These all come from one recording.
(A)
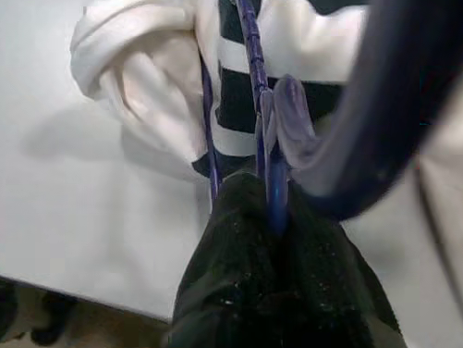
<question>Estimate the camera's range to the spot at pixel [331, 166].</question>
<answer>0.068 m</answer>
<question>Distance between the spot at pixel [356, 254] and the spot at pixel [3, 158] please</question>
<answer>0.204 m</answer>
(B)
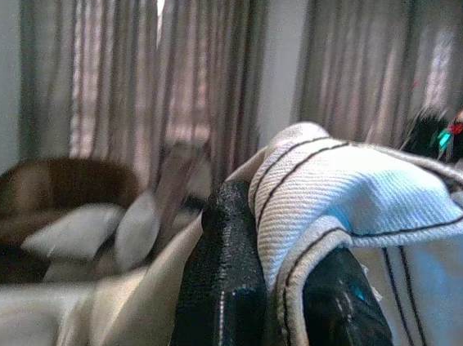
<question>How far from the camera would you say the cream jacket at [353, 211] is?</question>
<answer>0.070 m</answer>
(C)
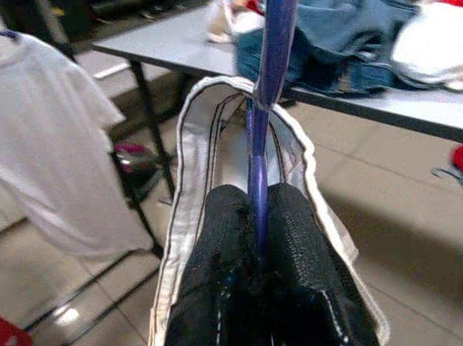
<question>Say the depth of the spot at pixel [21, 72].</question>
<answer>0.596 m</answer>
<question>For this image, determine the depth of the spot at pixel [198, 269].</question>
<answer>0.063 m</answer>
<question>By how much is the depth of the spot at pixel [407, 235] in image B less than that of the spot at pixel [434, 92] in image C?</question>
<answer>0.275 m</answer>
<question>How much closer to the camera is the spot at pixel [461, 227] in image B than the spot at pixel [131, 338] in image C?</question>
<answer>0.758 m</answer>
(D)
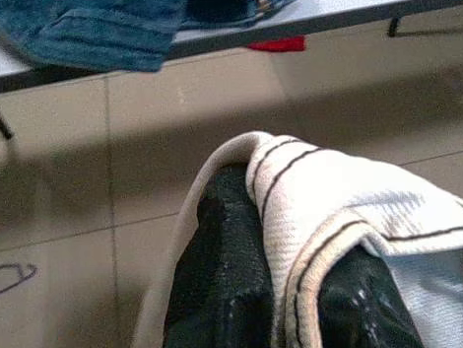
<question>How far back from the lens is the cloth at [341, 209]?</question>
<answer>0.067 m</answer>
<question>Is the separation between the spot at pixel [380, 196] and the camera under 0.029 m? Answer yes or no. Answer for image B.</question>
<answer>No</answer>
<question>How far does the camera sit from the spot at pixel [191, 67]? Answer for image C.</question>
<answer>0.529 m</answer>
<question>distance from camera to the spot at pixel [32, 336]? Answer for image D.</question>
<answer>0.837 m</answer>
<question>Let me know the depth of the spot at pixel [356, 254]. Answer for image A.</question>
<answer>0.070 m</answer>
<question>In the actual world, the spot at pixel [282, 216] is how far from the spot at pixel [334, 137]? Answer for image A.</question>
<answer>0.019 m</answer>
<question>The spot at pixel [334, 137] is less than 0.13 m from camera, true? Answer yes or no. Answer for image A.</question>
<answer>Yes</answer>
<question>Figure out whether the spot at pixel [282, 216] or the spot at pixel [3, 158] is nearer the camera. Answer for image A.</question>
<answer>The spot at pixel [282, 216]</answer>
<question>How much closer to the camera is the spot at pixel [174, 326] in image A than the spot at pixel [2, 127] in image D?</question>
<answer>0.988 m</answer>
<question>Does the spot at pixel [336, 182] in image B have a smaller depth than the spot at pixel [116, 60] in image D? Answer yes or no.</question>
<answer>Yes</answer>
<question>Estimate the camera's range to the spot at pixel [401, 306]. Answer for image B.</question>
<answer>0.110 m</answer>
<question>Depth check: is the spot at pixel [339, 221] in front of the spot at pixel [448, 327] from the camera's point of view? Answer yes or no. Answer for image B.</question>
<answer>Yes</answer>
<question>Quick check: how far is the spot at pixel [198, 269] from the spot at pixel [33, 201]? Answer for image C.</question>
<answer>0.899 m</answer>
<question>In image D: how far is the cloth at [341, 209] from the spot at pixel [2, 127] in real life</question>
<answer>1.174 m</answer>
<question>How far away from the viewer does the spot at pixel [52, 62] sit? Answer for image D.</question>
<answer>0.264 m</answer>
